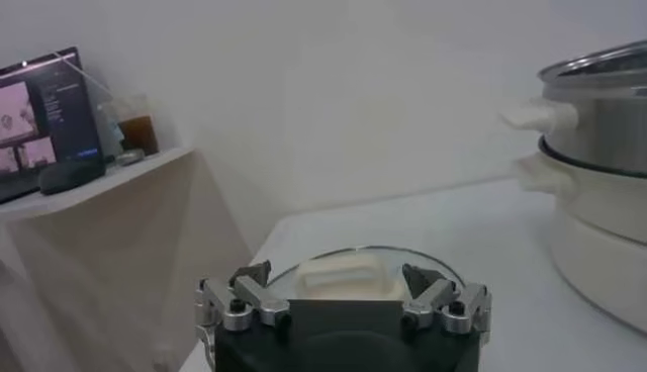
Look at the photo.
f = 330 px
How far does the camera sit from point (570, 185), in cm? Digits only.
29.5
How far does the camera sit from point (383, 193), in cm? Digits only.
70.5
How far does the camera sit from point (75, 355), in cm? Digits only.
108.6
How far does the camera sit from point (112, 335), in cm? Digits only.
101.5
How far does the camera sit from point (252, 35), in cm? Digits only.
66.0
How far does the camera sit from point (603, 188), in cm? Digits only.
26.5
